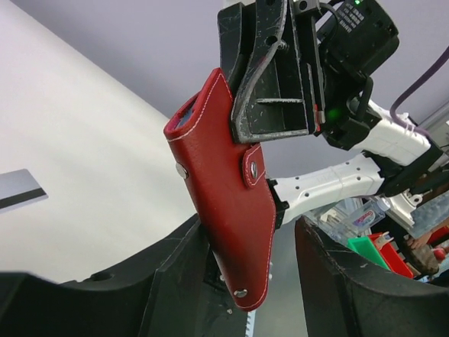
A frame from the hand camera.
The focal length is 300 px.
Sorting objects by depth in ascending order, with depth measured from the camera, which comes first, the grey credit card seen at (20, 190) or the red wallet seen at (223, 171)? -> the red wallet
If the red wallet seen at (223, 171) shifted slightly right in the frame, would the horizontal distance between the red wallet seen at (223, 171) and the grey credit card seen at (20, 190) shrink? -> no
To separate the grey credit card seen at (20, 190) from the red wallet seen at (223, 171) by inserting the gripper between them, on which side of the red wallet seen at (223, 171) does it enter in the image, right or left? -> left
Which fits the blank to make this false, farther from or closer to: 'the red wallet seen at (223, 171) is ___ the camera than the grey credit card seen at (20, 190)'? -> farther from
